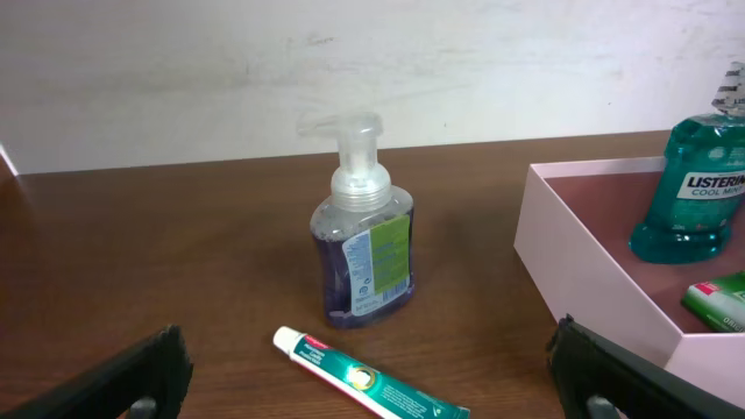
Operator: Tell me where the toothpaste tube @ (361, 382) is, measured from the fingertips: x, y, z in centimetres, camera axes x forward, y left, z up.
Robot: [15.3, 0.7, -8.0]
